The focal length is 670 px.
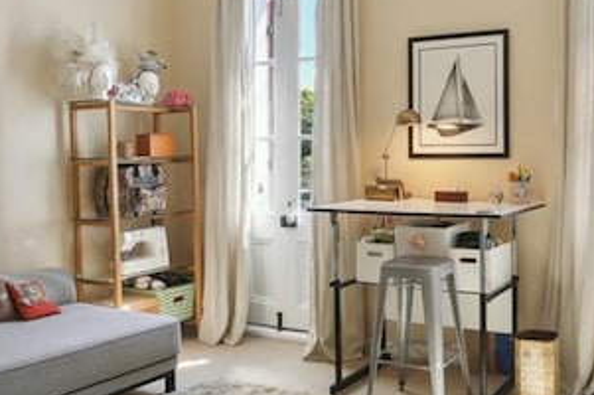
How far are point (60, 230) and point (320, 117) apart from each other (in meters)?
1.79

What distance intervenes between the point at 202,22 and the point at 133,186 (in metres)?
1.36

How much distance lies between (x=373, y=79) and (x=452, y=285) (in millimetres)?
1525

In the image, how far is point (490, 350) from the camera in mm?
3836

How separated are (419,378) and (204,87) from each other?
2.64 m

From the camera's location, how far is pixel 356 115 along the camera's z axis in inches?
165

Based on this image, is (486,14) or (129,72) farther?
(129,72)

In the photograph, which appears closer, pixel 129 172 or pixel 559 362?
pixel 559 362

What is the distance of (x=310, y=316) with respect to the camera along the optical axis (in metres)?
4.39

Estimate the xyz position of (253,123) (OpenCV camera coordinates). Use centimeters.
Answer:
(-28, -52, 478)

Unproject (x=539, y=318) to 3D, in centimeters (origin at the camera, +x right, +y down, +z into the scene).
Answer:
(135, 68, 356)

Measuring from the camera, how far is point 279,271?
485 cm

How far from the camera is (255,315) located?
4989mm

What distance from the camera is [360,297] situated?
4.29 metres

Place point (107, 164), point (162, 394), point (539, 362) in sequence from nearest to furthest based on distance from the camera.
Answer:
1. point (539, 362)
2. point (162, 394)
3. point (107, 164)

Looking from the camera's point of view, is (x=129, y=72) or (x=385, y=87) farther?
(x=129, y=72)

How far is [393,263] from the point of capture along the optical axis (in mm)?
3292

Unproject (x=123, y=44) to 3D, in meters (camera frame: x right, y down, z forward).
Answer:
(-1.17, -1.07, 4.93)

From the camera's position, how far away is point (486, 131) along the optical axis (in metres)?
3.75

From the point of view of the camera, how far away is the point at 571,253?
3.37 meters

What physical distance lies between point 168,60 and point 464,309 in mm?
3030

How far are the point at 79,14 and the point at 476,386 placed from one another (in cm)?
340

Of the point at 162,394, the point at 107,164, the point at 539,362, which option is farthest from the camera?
the point at 107,164
